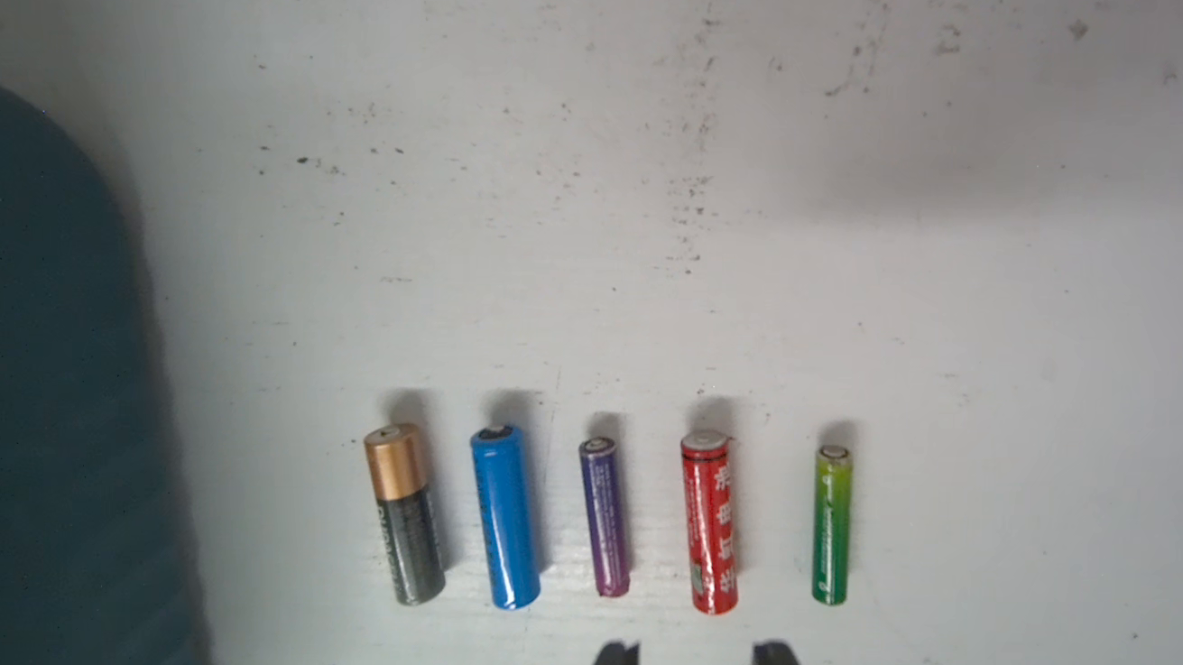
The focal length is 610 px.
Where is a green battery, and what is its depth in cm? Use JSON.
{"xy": [832, 457], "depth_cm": 16.6}
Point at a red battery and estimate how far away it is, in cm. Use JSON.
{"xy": [706, 445], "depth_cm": 16.3}
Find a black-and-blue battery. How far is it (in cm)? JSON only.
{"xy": [501, 464], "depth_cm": 16.4}
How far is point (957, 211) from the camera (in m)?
0.155
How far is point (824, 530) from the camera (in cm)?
17.0
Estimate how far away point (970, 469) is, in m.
0.172
